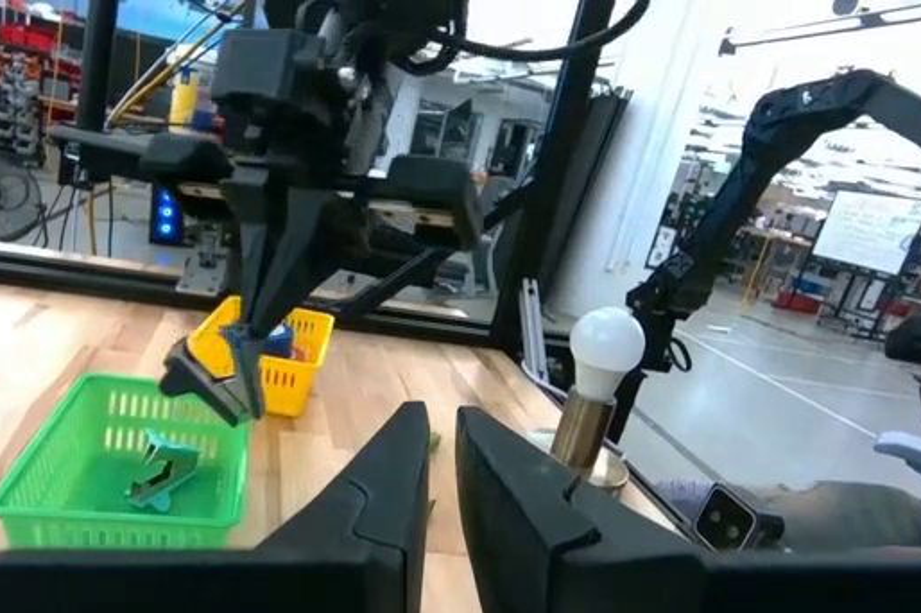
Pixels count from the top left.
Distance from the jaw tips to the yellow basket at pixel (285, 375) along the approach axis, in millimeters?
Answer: 392mm.
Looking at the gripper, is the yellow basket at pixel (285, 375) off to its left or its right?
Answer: Left.
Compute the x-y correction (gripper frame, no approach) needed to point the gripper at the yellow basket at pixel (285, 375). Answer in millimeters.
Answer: Left: 106mm; down: 169mm.
